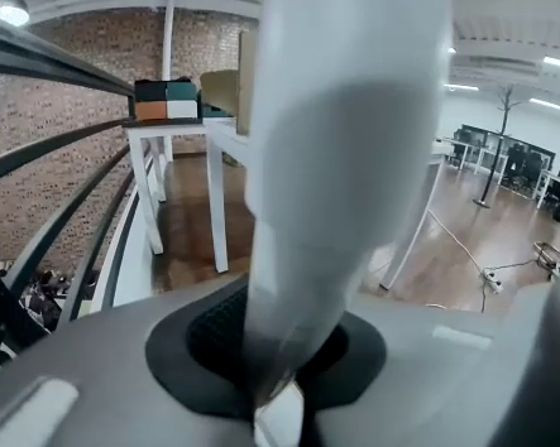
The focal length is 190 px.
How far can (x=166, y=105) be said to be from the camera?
2.023 feet

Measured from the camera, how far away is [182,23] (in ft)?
4.75

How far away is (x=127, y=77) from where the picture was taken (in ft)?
4.90

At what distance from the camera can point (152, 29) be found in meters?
1.31

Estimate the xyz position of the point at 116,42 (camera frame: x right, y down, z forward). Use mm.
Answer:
(-1996, -2181, 1165)

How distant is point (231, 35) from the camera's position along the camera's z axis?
73.09 inches

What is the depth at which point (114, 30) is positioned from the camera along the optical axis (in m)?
1.06

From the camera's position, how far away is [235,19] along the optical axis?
1734mm

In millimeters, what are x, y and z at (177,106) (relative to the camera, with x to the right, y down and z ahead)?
(-435, -493, 643)

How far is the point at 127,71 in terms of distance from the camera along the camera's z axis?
144.8cm

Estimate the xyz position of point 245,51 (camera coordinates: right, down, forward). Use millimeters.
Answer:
(-34, -193, 159)

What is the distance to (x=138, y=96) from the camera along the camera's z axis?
545mm
